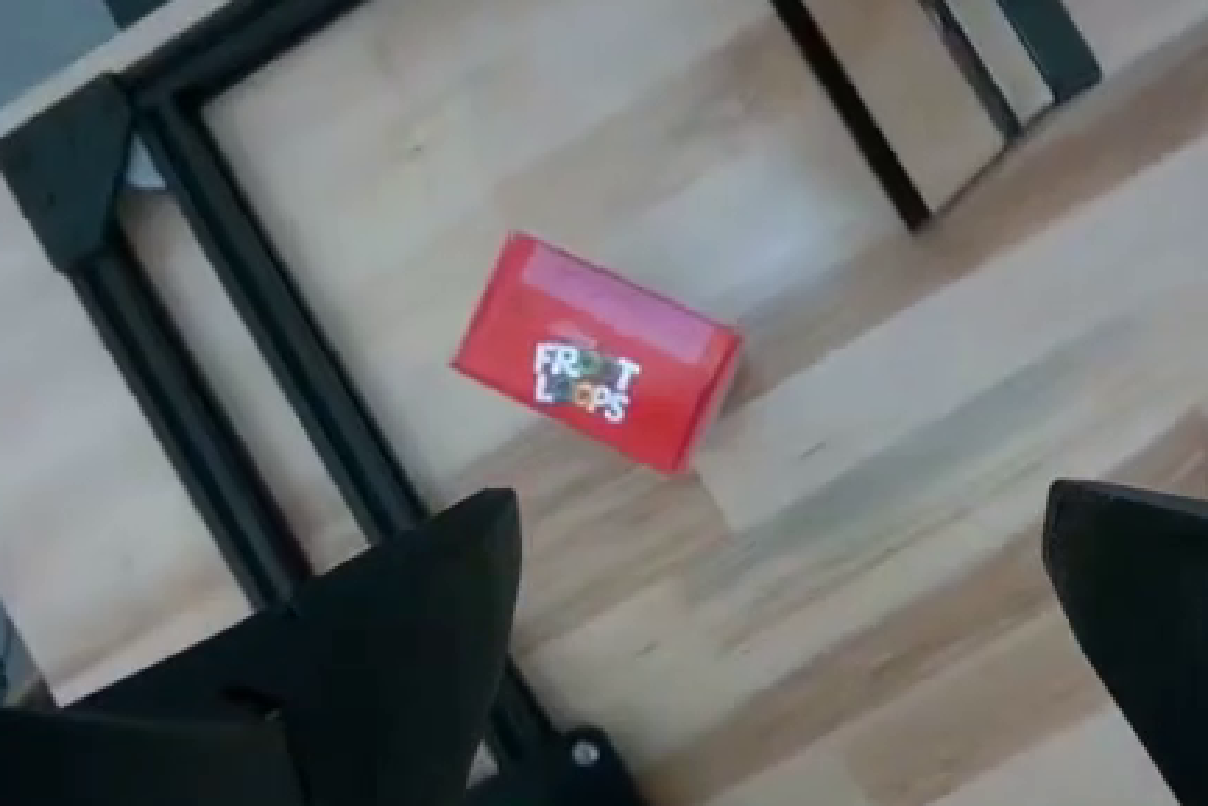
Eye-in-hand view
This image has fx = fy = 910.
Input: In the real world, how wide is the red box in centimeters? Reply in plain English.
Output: Approximately 4.1 centimeters.
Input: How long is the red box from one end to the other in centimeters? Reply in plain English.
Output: About 7.1 centimeters, I think.
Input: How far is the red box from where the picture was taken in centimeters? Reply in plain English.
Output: 24.4 centimeters from the camera.
